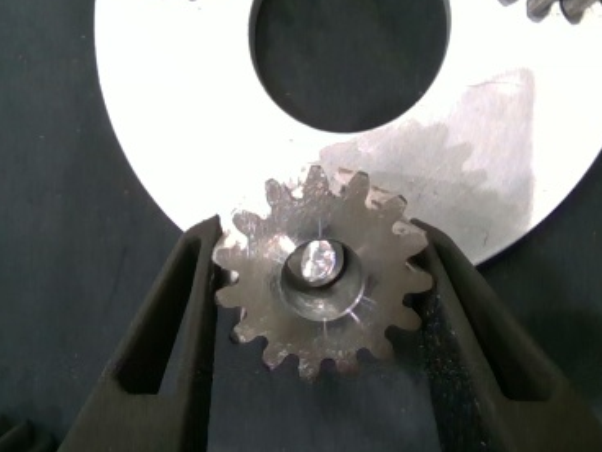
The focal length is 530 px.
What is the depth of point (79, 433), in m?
0.07
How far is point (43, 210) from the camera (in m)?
0.17
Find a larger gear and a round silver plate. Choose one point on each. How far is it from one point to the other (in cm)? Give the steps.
Larger gear: pixel (318, 261), depth ≈ 10.6 cm
Round silver plate: pixel (485, 154), depth ≈ 13.8 cm
Offset in the image plane ≈ 5.4 cm
Depth offset = 13.8 - 10.6 = 3.2 cm
Straight-line distance = sqrt(offset in the image plane^2 + depth offset^2) = sqrt(5.4^2 + 3.2^2) = 6.3 cm
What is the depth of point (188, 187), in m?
0.15
